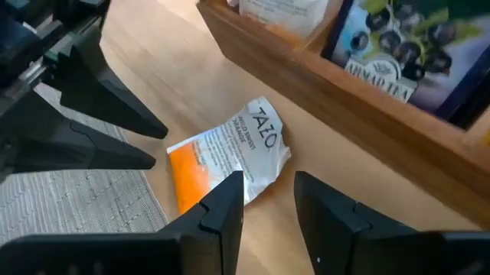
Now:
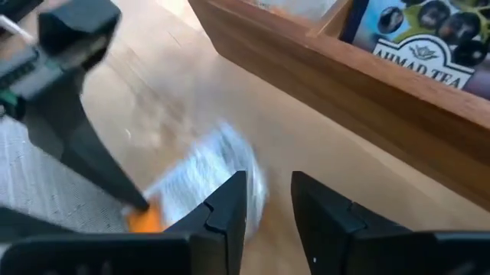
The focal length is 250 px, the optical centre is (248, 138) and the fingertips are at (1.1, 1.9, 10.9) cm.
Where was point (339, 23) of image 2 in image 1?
[322, 40]
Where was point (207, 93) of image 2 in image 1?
[216, 87]
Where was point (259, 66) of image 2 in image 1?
[257, 69]
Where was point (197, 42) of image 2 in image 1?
[206, 43]
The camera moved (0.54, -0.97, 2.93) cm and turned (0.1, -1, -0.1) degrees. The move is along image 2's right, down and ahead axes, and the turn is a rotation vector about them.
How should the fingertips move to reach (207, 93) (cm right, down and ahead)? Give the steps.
Match in image 1: (216, 87)
Lens distortion: small, but the shift is too small to rely on once the turn is undone
Estimated depth ≈ 16.7 cm
Right of the camera = (x − centre x) × depth ÷ focal length = (207 − 248) × 16.7 ÷ 250 = -2.7 cm
Down from the camera = (y − centre y) × depth ÷ focal length = (93 − 138) × 16.7 ÷ 250 = -3.0 cm
From the fingertips = (right, down, depth) − fingertips = (-2.7, -3.0, 16.7) − (1.1, 1.9, 10.9) = (-3.8, -4.9, 5.8) cm
Would closing now pinch that exact spot? no
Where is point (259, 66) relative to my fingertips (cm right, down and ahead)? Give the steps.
Match in image 1: (257, 69)
Lens distortion: small
Without the rotation = (257, 69) rotated by (-0.1, 1, 0.1) degrees = (261, 69)
Disparity in y = 69 − 66 = 3 px, too small to triangulate
Estimated depth ≈ 14.3 cm
Right of the camera = (x − centre x) × depth ÷ focal length = (259 − 248) × 14.3 ÷ 250 = 0.6 cm
Down from the camera = (y − centre y) × depth ÷ focal length = (66 − 138) × 14.3 ÷ 250 = -4.1 cm
From the fingertips = (right, down, depth) − fingertips = (0.6, -4.1, 14.3) − (1.1, 1.9, 10.9) = (-0.5, -6.0, 3.4) cm
Would closing now pinch that exact spot? no
